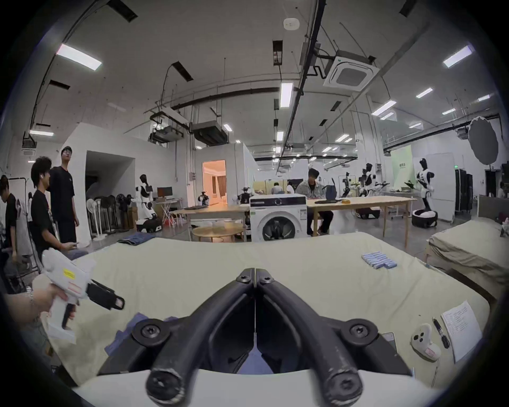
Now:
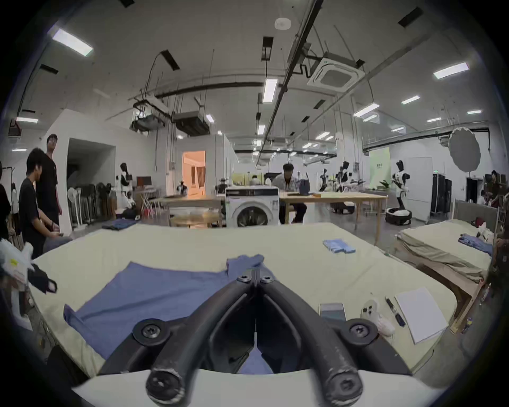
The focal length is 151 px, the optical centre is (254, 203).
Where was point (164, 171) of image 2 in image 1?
[184, 181]
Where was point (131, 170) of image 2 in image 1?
[151, 181]
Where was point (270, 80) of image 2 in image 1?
[286, 84]
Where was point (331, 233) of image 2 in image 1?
[367, 245]
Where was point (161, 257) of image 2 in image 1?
[180, 279]
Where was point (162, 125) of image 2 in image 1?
[180, 136]
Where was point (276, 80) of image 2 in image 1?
[291, 84]
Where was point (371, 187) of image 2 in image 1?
[395, 189]
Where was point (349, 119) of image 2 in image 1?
[367, 119]
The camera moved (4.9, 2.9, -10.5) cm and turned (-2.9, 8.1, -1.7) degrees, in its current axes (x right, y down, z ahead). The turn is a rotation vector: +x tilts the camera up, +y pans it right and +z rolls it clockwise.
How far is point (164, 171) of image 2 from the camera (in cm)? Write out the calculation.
In image 1: (184, 181)
Lens distortion: too large to triangulate
Depth by eye: about 554.5 cm
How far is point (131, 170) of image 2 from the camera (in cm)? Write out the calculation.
In image 1: (151, 181)
Lens distortion: too large to triangulate
Depth by eye: about 427.1 cm
